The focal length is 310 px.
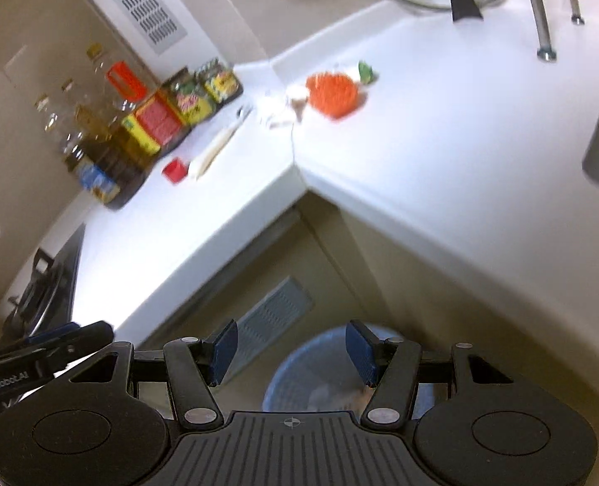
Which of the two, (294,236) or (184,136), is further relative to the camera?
(184,136)

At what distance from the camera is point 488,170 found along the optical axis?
0.189 m

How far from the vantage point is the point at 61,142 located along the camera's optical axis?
1.419 feet

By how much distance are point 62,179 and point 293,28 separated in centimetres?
67.8

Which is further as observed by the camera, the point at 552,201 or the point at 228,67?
the point at 228,67

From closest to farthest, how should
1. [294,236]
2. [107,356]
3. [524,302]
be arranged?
1. [107,356]
2. [524,302]
3. [294,236]

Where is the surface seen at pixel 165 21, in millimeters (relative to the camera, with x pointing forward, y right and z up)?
(496, -281, 480)

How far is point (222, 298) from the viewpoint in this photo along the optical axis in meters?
0.369

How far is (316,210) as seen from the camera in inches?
15.12

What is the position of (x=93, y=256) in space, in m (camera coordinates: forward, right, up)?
(0.468, -0.366, -0.022)

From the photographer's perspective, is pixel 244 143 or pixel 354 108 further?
pixel 244 143

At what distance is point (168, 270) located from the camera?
30.2 centimetres

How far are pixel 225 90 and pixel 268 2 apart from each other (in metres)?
0.226

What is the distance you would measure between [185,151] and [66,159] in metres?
0.239

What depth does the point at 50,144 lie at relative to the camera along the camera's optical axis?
578 mm

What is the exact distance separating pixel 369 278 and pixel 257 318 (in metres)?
0.199

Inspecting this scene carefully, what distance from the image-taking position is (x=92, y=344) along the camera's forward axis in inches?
6.12

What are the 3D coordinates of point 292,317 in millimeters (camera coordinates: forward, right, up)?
(452, -10, -110)

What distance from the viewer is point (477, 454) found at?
0.040 meters

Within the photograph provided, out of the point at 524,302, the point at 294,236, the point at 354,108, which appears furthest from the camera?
the point at 294,236

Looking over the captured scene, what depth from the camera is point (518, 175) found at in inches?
6.81

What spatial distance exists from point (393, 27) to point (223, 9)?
1.089ft

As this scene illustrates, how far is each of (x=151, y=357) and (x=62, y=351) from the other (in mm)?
108
